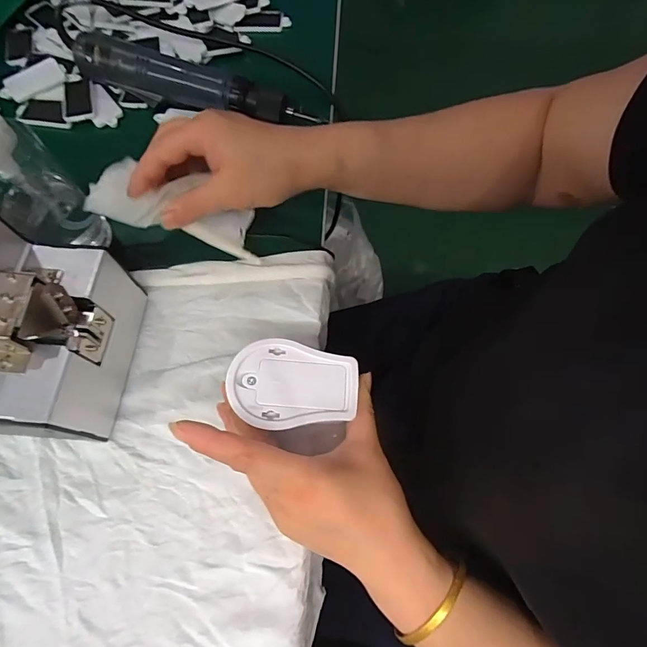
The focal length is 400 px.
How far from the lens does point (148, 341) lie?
1.136 feet

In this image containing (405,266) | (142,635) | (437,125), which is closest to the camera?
(142,635)

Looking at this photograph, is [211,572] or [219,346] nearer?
[211,572]

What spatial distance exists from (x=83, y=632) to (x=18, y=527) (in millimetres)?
87

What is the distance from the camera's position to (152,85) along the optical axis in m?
0.424

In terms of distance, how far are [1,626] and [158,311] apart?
0.239 m

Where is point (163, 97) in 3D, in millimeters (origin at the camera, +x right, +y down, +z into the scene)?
(-171, -241, 430)

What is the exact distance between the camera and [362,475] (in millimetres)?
258

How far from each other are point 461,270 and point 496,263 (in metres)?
0.101

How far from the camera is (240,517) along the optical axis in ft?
0.953

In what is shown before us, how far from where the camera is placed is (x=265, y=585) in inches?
10.77

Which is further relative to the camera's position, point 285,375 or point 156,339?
point 156,339

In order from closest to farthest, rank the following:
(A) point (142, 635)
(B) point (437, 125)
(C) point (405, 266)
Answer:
(A) point (142, 635) → (B) point (437, 125) → (C) point (405, 266)

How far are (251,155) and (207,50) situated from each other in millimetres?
280

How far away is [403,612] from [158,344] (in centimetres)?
26.5

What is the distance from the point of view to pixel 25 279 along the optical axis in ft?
0.837

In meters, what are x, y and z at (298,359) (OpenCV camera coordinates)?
(-0.018, 0.026, 0.287)

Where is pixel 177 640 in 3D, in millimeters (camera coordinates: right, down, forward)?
(-96, 207, 264)

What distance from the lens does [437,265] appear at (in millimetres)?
1193

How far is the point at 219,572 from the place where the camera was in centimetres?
27.7

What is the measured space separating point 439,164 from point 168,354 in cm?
26.9

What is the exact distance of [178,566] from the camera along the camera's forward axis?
28.1cm

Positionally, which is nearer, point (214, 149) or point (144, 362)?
point (214, 149)
